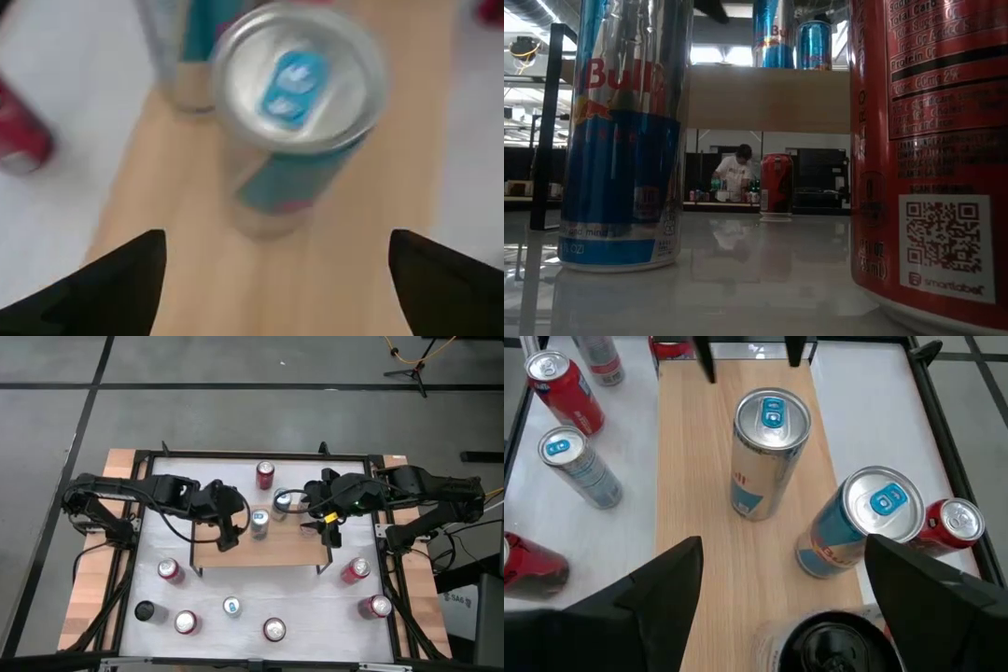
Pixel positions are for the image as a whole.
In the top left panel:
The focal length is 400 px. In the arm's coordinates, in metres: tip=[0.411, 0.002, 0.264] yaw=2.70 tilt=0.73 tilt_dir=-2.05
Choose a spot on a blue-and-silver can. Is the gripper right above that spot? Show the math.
Blue-and-silver can: pixel (296, 112)
Going straight down, the gripper lands at: (250, 289)
Gap right in the picture: about 0.005 m
Gap up in the picture: about 0.033 m
Picture right, in the arm's axes = (cos(yaw), sin(yaw)) = (cos(2.70), sin(2.70)) = (-0.904, 0.427)
Picture up, in the arm's axes = (-sin(yaw), cos(yaw)) = (-0.427, -0.904)
Move = gap right * picture right + gap up * picture up = 0.005 * (-0.904, 0.427) + 0.033 * (-0.427, -0.904) = (-0.019, -0.028) m
Target = tip + move = (0.411, 0.002) + (-0.019, -0.028) = (0.392, -0.026) m
Length of the move = sqrt((-0.019)^2 + (-0.028)^2) = 0.034 m
Lined up (within 0.02 m)? 0.034 >= 0.02, so no
